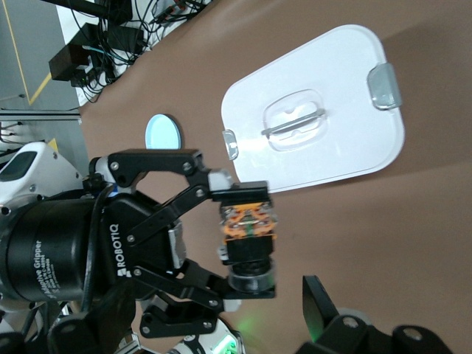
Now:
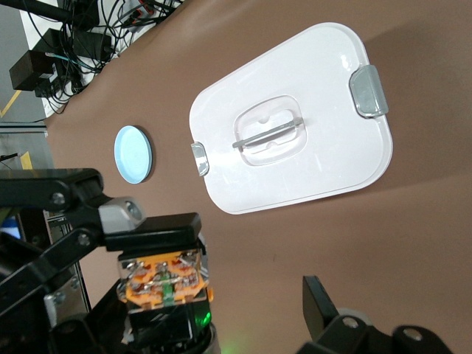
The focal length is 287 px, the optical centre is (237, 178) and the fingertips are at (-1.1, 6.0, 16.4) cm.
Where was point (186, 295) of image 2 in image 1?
[261, 231]
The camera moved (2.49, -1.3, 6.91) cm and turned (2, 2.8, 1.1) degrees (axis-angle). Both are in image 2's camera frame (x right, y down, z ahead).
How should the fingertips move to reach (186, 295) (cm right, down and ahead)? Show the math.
In image 1: (261, 231)
Lens distortion: small
Without the rotation = (261, 231) rotated by (-2, -2.8, -1.1) degrees = (248, 241)
Parallax in x = 248 - 186 = 62 px
Pixels from centre = 248 - 237 = 11 px
Depth = (focal length · move right - pixels from centre · move ahead) / parallax = (287 · 2.49 - 11 · 6.91) / 62 = (714.63 - 76.01) / 62 = 638.62 / 62 = 10.3 cm
Right of the camera = (x - centre x) · depth / focal length = (186 - 237) · 10.3 / 287 = -1.8 cm
Down from the camera = (y - centre y) · depth / focal length = (295 - 178) · 10.3 / 287 = 4.2 cm
From the fingertips = (right, down, depth) - fingertips = (-1.8, 4.2, 10.3) - (-1.1, 6.0, 16.4) = (-0.7, -1.8, -6.1) cm
Between the fingers? no
